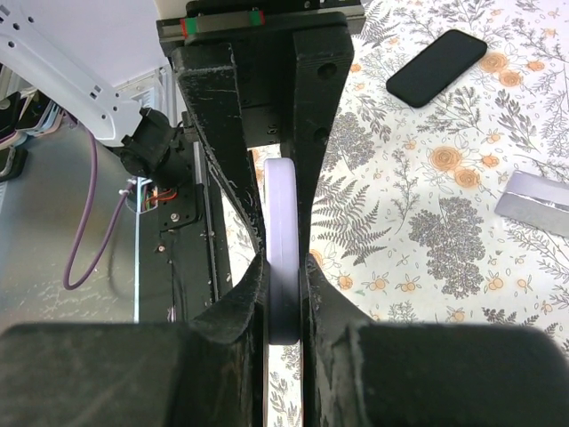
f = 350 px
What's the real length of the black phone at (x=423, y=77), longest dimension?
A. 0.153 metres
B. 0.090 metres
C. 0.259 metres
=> A
